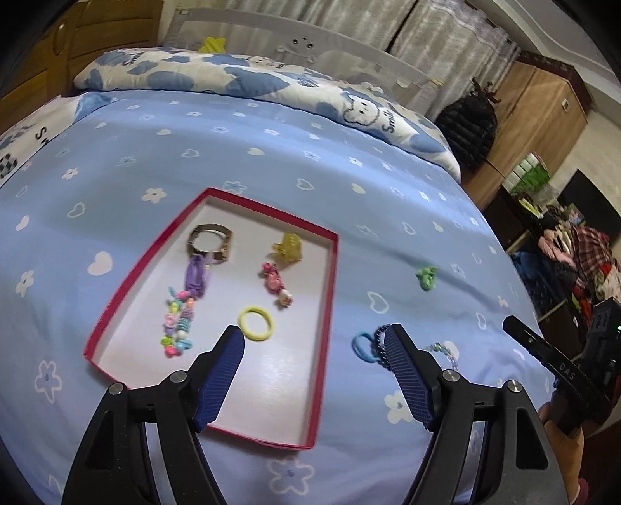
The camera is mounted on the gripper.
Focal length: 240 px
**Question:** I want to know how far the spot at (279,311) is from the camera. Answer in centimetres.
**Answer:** Depth: 27 cm.

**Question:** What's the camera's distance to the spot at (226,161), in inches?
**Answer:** Maybe 17 in.

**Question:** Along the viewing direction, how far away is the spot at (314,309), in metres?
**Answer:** Around 0.28 m.

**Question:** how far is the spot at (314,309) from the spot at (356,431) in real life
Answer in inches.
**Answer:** I'd say 6 in.

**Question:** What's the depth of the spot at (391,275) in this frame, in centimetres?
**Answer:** Looks like 38 cm.

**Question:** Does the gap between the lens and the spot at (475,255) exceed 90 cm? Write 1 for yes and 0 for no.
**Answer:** 0

